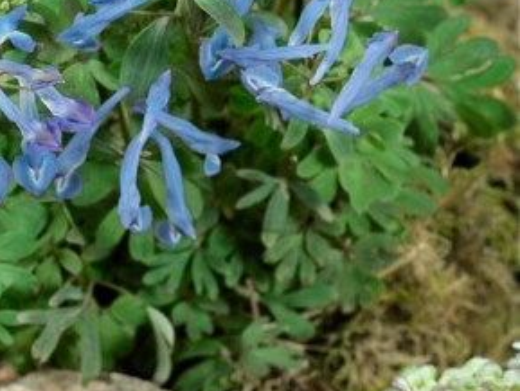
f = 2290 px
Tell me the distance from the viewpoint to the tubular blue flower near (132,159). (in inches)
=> 14.9 in
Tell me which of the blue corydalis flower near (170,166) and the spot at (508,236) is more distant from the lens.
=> The spot at (508,236)
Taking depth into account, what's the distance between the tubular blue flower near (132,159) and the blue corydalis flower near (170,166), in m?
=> 0.009 m
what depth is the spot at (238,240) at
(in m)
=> 0.425 m
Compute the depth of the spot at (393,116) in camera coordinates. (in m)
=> 0.419 m
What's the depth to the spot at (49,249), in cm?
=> 41.6 cm
